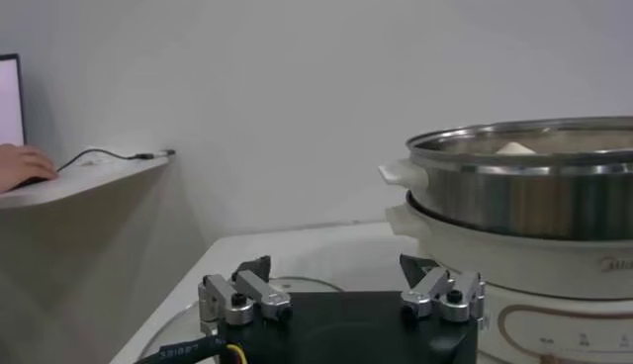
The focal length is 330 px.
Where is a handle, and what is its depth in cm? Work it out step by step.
Position in the image: (403, 173)
Edge pixels: (381, 174), (427, 174)
Apparent size = 427 - 381 = 46 px
Physical size: about 5.3 cm
Distance from the camera = focal length * physical size / apparent size = 330 * 5.3 / 46 = 38.0 cm
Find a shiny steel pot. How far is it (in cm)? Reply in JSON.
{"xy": [555, 194], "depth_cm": 25.4}
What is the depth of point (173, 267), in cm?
82.1
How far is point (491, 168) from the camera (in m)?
0.278
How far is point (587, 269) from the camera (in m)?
0.260
